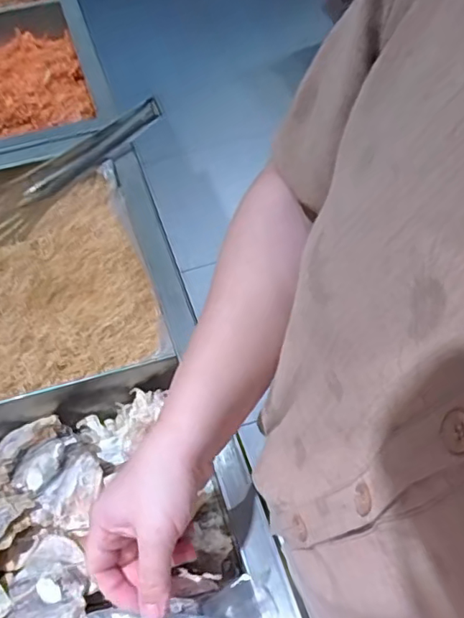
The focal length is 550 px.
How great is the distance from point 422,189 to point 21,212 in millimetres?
588

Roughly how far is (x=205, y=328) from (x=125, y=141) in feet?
1.476

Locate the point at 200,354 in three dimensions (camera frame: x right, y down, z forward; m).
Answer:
(-0.022, 0.032, 0.370)

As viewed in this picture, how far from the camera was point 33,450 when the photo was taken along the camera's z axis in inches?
19.42

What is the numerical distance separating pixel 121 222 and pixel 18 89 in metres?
0.357

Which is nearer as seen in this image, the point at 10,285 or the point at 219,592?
the point at 219,592

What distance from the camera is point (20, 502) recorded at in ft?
1.402

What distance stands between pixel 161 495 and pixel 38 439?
221 mm

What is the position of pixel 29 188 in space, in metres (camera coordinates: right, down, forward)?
(-0.266, -0.156, 0.735)

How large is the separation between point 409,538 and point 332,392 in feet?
0.253

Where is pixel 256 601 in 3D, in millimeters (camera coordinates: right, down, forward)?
(18, 221, 392)

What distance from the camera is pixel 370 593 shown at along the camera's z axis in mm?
262

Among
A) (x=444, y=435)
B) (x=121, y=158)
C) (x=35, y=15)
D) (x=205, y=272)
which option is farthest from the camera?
(x=205, y=272)

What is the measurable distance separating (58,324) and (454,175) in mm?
501

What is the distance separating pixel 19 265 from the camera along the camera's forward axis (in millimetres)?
648

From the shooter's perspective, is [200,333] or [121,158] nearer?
[200,333]

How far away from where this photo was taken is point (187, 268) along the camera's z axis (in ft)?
5.982

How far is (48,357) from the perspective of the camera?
22.90 inches

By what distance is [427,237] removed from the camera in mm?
208

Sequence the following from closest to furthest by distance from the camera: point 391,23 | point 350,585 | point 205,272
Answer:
point 391,23, point 350,585, point 205,272

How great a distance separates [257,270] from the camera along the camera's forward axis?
38.3 centimetres

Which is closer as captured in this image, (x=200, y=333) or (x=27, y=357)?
(x=200, y=333)

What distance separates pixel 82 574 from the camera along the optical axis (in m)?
0.405
